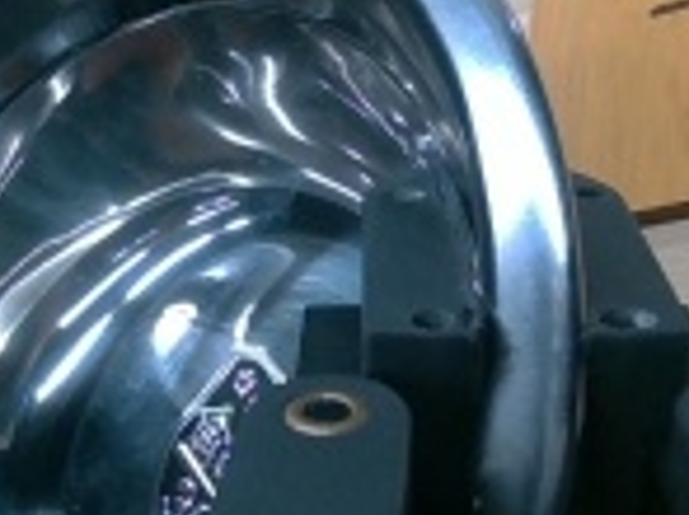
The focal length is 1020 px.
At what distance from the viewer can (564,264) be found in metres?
0.082

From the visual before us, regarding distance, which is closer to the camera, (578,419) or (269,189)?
(578,419)

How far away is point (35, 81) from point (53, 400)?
0.189ft

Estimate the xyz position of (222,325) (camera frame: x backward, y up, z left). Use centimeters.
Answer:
(-17.5, -1.1, 2.0)

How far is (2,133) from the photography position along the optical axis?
0.621ft

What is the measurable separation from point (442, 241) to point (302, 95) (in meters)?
0.081

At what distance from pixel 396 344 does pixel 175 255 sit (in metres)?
0.111

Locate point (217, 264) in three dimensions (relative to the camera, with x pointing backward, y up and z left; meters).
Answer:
(-0.179, -0.001, 0.022)

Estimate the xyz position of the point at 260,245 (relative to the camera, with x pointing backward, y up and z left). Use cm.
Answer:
(-17.7, 0.2, 1.4)

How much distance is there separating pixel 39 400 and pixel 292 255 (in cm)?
5.3

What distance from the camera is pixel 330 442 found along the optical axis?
0.232 ft

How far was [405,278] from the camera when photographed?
3.39 inches

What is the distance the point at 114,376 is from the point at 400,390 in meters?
0.111

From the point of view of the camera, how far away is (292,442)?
0.071 metres

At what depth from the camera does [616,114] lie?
0.202 m

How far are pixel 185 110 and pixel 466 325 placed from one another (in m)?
0.112

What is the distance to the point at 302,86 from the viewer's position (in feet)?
0.549

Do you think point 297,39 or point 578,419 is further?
point 297,39

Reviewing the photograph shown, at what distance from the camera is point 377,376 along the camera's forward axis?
3.13 inches

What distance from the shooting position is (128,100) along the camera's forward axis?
18.4 centimetres
